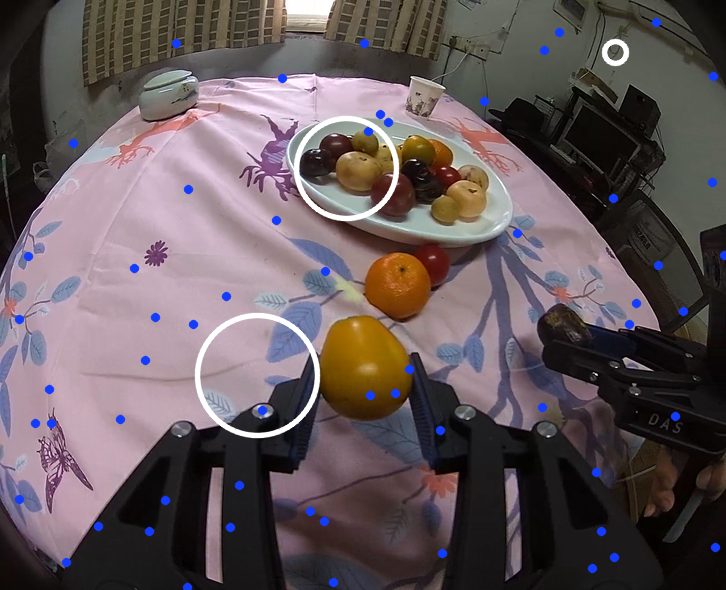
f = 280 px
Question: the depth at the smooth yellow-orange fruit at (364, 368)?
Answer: roughly 9 centimetres

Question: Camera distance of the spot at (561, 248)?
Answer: roughly 30 centimetres

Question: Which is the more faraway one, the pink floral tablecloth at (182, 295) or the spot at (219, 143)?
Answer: the spot at (219, 143)

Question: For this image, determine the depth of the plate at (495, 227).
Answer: roughly 24 centimetres

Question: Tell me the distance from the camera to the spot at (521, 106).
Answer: roughly 95 centimetres

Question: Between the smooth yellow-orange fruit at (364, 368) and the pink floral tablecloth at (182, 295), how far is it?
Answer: roughly 16 centimetres

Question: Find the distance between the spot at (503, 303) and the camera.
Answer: roughly 22 centimetres

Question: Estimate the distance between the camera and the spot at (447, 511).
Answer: roughly 11 centimetres

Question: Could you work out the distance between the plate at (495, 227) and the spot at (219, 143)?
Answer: roughly 35 centimetres

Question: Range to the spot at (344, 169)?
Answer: roughly 25 centimetres

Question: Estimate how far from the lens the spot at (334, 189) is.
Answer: roughly 26 centimetres

